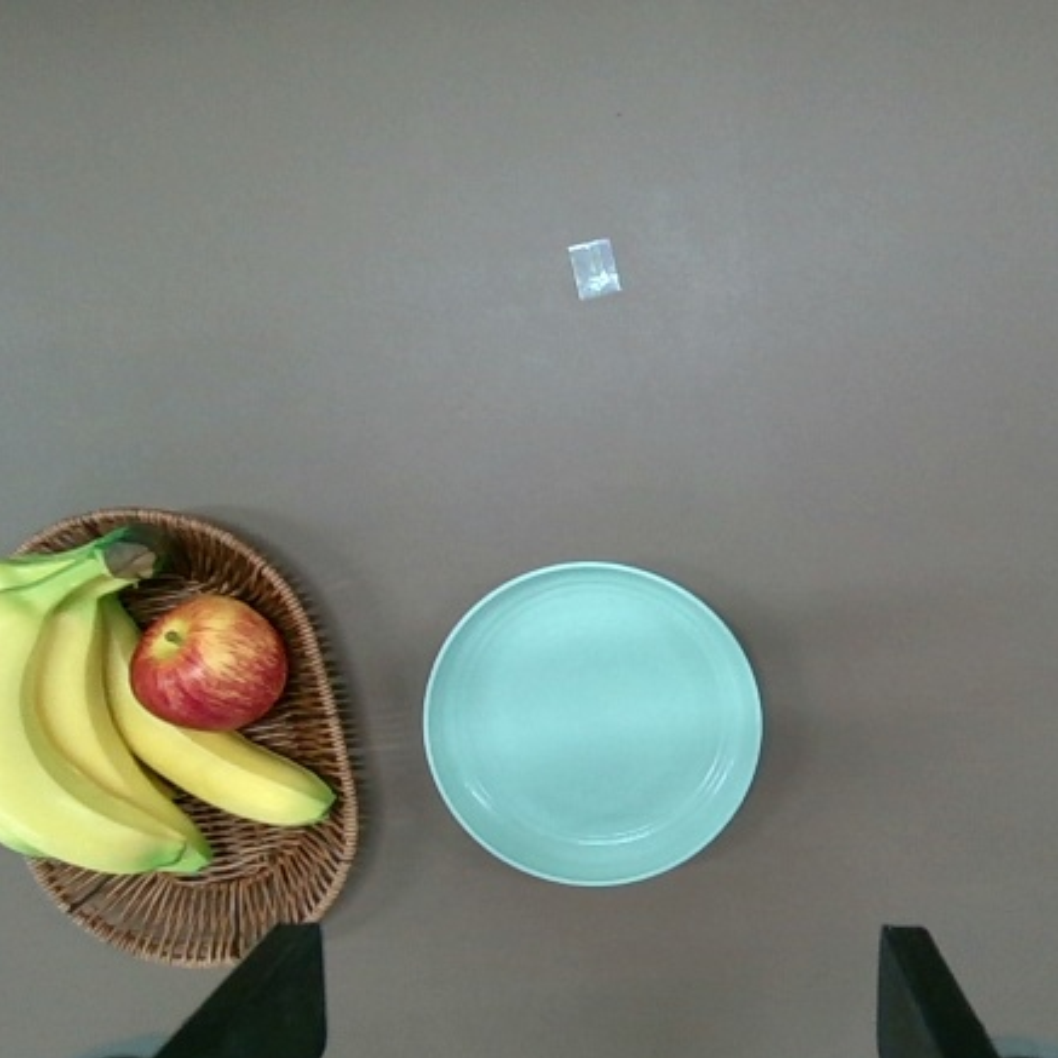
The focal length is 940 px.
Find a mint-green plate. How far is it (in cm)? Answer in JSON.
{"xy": [594, 715], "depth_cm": 57.2}
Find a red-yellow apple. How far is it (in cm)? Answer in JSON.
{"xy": [211, 667], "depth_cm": 49.8}
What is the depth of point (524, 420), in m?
0.546
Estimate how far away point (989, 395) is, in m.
0.541
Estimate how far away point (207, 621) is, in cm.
50.6
